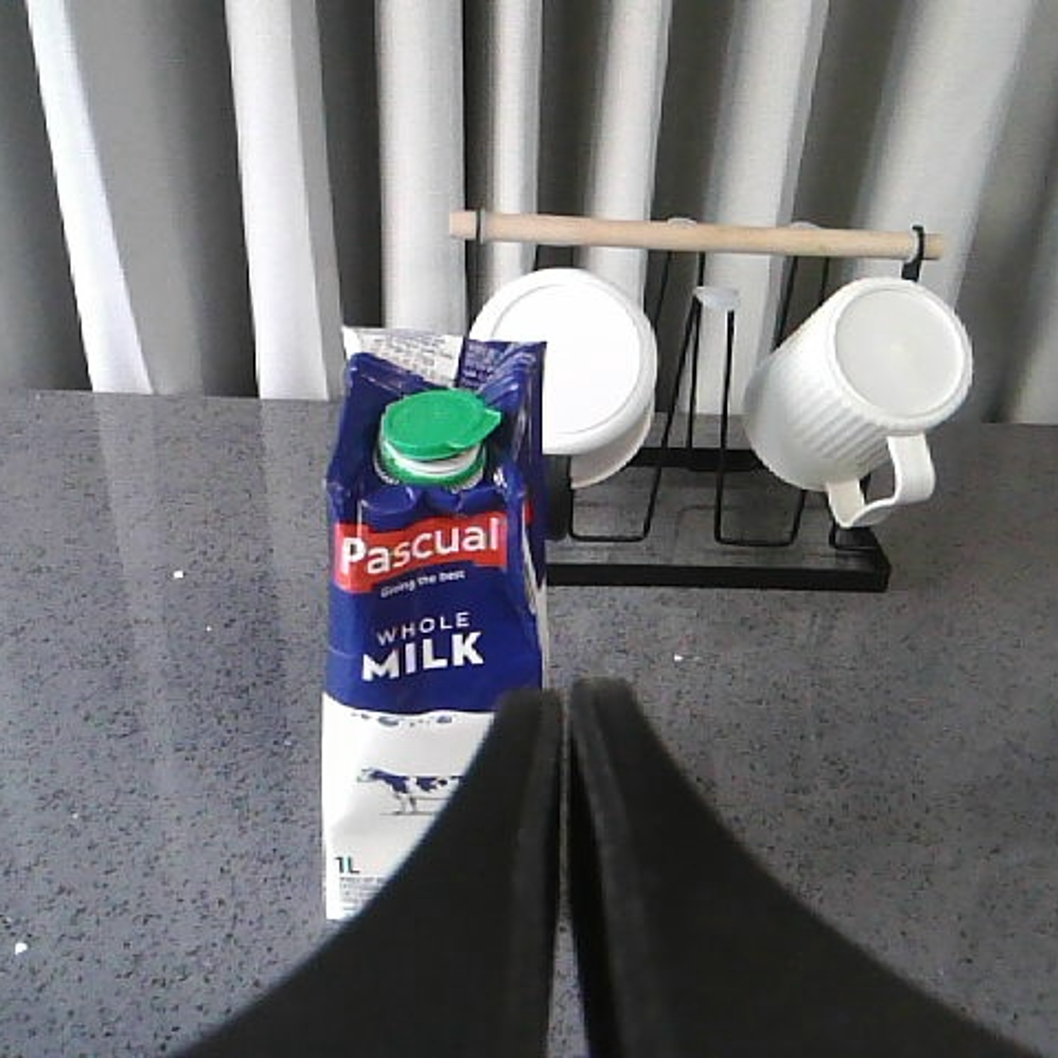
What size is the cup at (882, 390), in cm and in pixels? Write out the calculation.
Physical span: about 11.4 cm
Edges: (791, 482), (955, 318)
Apparent span = sqrt((955 - 791)^2 + (482 - 318)^2) = 232 px
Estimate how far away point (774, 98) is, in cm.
63.2
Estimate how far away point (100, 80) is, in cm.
59.2
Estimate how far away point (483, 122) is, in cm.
64.4
